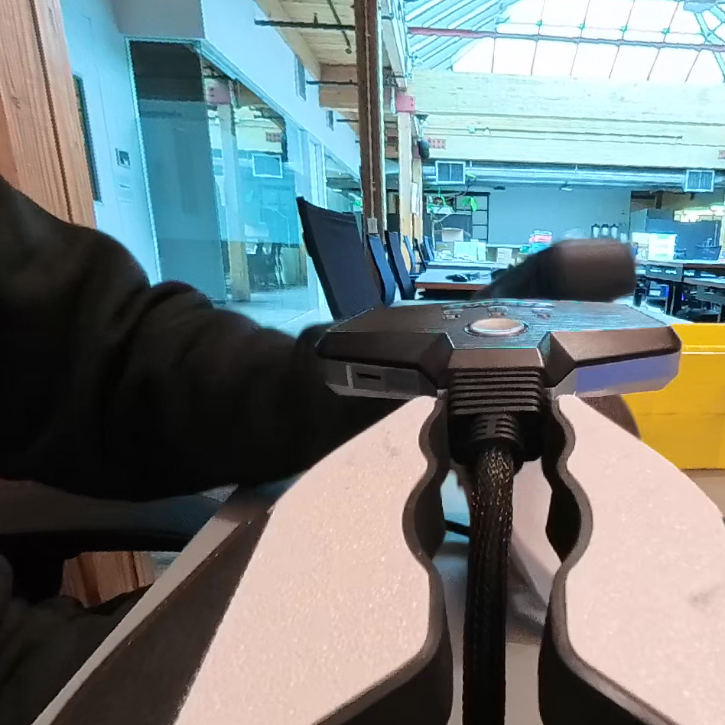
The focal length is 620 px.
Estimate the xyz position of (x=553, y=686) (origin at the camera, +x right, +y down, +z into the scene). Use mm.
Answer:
(24, 40, 68)

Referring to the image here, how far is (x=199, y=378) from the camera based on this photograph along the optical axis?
41.5 cm

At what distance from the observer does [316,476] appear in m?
0.104

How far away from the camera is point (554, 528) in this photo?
10.0 cm

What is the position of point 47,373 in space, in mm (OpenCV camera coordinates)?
(-179, 13, 420)

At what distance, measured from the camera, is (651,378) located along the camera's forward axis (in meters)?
0.157

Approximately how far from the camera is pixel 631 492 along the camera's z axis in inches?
3.53

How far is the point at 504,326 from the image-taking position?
166 mm

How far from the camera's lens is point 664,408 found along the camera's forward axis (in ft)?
1.490

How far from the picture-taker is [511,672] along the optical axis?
9.49 inches

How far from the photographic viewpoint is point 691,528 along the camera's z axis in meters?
0.080
